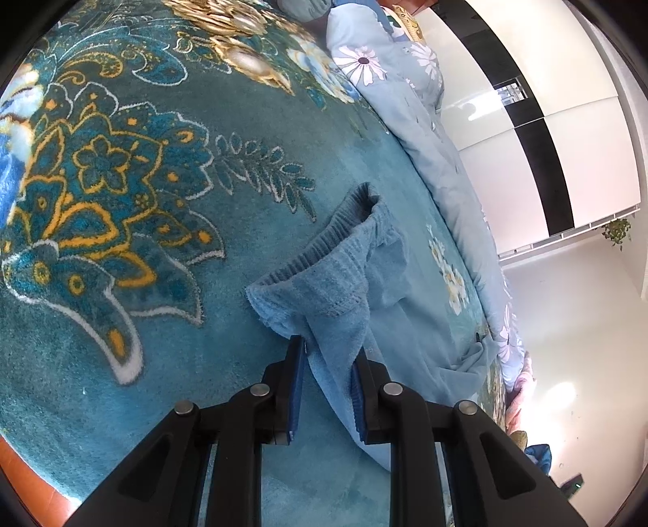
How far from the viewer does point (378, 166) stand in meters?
0.343

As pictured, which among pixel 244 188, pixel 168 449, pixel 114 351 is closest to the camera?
pixel 168 449

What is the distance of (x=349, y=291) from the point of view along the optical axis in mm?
132

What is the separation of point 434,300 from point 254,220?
1.024ft

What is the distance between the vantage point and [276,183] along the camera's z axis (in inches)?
6.96

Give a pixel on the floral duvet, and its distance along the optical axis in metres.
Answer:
(409, 106), 0.475 metres

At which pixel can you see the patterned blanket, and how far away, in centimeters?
(122, 203), 9.0 centimeters

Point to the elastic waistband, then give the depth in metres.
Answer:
(324,239), 0.194 metres

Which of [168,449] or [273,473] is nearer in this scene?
[168,449]

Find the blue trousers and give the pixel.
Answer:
[352, 284]

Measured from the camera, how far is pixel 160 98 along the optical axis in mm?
115

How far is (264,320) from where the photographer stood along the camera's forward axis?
136 millimetres

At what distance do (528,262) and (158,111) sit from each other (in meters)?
4.175

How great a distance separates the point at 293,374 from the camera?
0.090 m

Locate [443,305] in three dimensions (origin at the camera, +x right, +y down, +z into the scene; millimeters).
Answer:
(205, 44, 386)

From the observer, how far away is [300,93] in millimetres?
255

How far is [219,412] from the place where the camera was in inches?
2.85

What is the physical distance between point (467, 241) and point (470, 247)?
1.9cm

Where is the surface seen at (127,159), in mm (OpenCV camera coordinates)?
(-108, -66, 94)

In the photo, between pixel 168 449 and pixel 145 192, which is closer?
pixel 168 449

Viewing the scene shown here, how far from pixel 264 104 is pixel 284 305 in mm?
202
